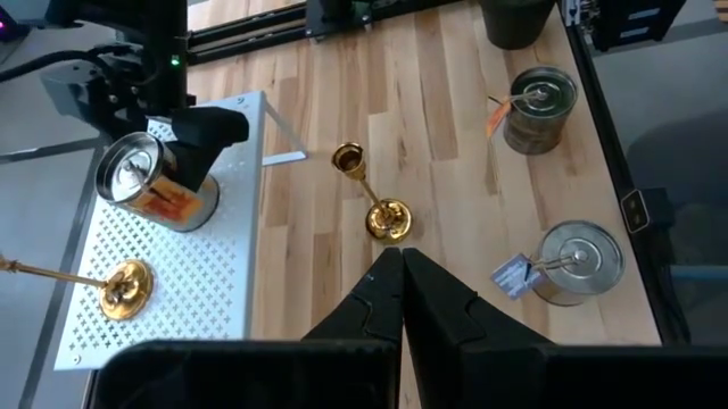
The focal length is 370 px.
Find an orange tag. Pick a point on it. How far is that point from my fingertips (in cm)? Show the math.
Where the fingertips would meet: pixel (400, 272), depth ≈ 11.0 cm
Orange tag: pixel (171, 202), depth ≈ 34.7 cm
Ahead = object depth − fingertip depth = 34.7 − 11.0 = 23.7 cm
Right of the fingertips ≈ -19.5 cm
Down from the fingertips ≈ -2.4 cm
Total distance = √(ahead² + right² + down²) = √(23.7² + (-19.5)² + (-2.4)²) = 30.8 cm
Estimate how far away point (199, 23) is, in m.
0.804
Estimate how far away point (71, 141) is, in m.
2.147
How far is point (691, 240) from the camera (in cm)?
114.6
